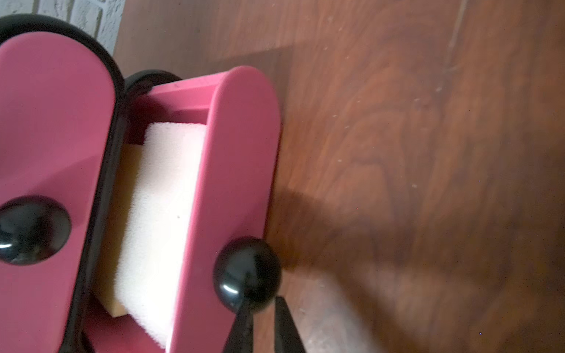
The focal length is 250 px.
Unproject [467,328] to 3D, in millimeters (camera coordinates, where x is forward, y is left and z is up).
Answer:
(82, -57, -44)

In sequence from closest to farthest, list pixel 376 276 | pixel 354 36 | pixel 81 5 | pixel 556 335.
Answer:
1. pixel 556 335
2. pixel 376 276
3. pixel 354 36
4. pixel 81 5

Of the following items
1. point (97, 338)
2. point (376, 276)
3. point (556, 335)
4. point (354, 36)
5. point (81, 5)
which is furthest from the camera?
point (81, 5)

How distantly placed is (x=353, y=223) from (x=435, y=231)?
0.03m

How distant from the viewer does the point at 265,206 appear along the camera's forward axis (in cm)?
13.1

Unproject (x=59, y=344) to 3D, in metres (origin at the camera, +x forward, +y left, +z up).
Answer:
(0.131, 0.126, -0.089)

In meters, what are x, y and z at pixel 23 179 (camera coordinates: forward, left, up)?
(0.109, 0.124, -0.001)

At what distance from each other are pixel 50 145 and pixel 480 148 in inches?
7.20

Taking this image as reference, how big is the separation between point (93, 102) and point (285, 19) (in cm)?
11.9

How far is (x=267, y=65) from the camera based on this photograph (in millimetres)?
156

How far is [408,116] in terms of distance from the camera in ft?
0.33

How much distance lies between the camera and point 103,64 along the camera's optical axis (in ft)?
0.42

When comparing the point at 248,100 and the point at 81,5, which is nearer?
the point at 248,100

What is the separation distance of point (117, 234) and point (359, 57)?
0.17 metres

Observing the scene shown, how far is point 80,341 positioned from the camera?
0.14 meters

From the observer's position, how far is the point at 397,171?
0.10 metres

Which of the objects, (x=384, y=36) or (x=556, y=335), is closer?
(x=556, y=335)

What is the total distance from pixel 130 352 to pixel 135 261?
52 millimetres

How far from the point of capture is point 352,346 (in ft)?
0.33

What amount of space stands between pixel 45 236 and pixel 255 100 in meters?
0.11

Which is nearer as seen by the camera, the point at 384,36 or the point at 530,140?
the point at 530,140

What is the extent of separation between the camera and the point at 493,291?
0.260 ft

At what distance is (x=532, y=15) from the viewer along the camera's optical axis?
83 mm
